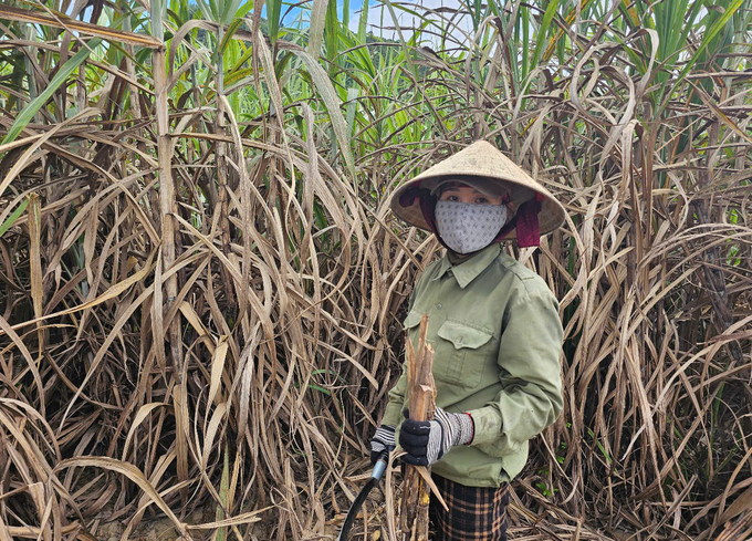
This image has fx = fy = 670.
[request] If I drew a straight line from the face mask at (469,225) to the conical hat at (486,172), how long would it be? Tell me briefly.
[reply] Somewhere around 0.16 m.
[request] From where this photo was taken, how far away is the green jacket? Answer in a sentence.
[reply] It's 1.73 m away.
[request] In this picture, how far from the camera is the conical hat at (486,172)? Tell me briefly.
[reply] About 1.64 m.
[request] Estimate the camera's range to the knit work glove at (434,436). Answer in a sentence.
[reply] The depth is 1.53 m.
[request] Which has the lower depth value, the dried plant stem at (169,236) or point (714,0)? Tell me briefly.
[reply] Closer: the dried plant stem at (169,236)
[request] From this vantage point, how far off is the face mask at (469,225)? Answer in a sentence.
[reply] The camera is 1.73 m from the face mask at (469,225).
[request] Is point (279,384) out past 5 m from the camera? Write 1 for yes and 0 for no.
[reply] 0
